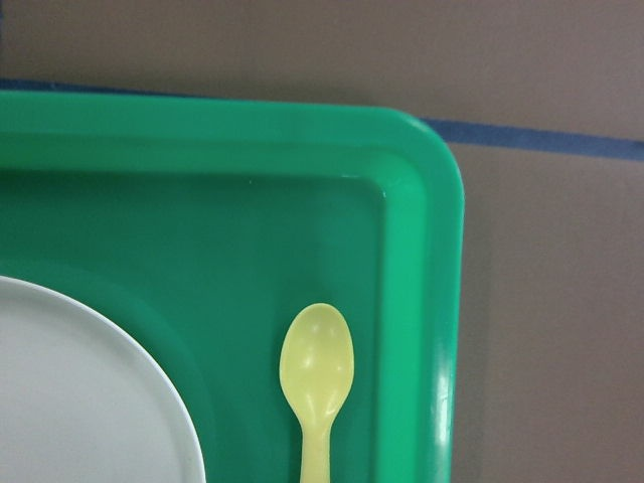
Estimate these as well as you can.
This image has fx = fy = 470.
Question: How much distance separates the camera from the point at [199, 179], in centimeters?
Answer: 20.6 centimeters from the camera.

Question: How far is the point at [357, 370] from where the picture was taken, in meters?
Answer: About 0.221 meters from the camera.

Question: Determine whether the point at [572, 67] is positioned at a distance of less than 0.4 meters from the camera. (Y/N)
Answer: Y

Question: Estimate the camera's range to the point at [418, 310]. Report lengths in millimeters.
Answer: It's 203 millimeters away.

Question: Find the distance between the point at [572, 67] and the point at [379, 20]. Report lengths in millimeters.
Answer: I get 97 millimeters.

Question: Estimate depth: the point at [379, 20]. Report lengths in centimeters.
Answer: The depth is 21.1 centimeters.

